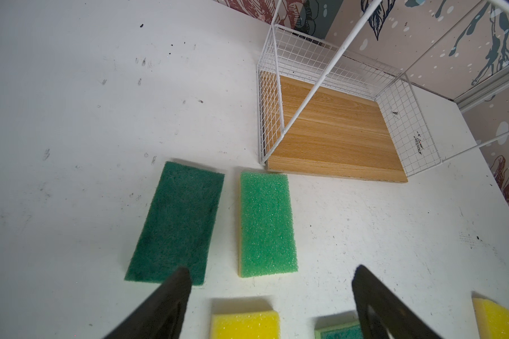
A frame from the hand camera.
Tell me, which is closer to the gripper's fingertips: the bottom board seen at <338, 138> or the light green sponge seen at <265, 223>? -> light green sponge
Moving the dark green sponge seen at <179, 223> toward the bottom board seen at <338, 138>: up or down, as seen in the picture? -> up
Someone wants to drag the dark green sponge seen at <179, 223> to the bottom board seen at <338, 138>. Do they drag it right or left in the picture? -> right
